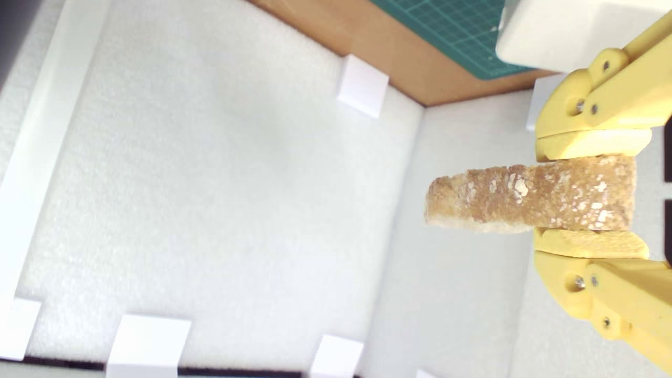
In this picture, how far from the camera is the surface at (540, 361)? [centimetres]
Approximately 41.1 centimetres
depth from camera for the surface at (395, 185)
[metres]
Approximately 0.630 metres
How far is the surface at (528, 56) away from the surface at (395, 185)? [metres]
Approximately 0.316 metres
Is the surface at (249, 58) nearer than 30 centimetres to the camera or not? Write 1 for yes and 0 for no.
0
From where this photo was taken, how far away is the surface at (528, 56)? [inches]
Approximately 13.2 inches
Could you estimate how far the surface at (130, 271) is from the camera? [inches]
Approximately 16.8 inches
